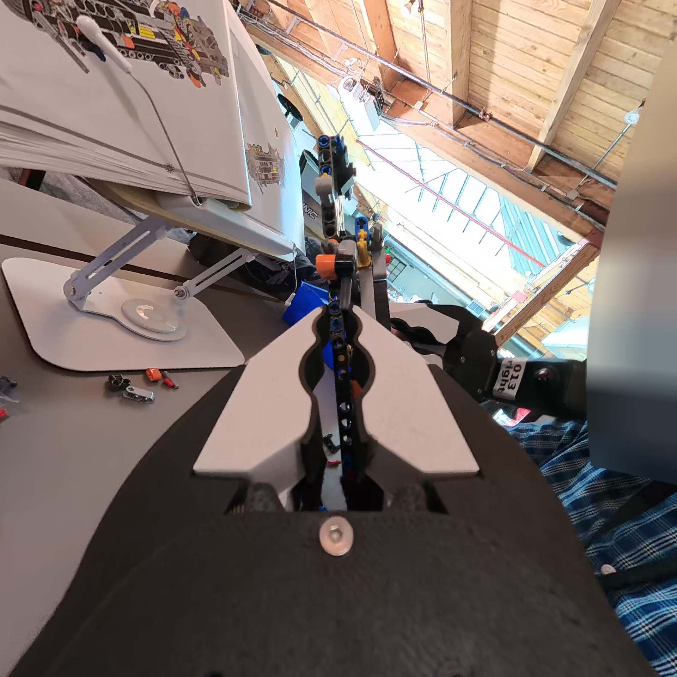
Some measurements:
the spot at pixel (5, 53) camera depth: 13 cm.
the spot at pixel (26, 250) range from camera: 31 cm.
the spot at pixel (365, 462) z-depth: 7 cm.
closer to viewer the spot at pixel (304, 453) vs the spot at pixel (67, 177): The spot at pixel (304, 453).
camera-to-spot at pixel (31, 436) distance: 19 cm.
